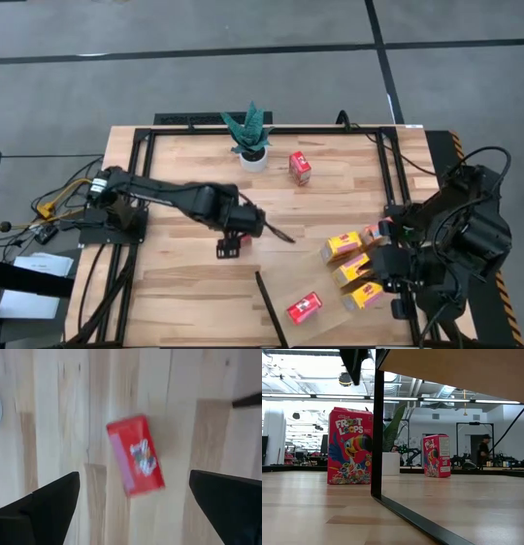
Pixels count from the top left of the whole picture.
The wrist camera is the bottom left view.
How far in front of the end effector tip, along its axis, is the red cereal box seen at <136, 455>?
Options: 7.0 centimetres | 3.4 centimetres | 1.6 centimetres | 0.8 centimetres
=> 7.0 centimetres
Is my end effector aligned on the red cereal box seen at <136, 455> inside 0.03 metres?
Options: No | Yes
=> Yes
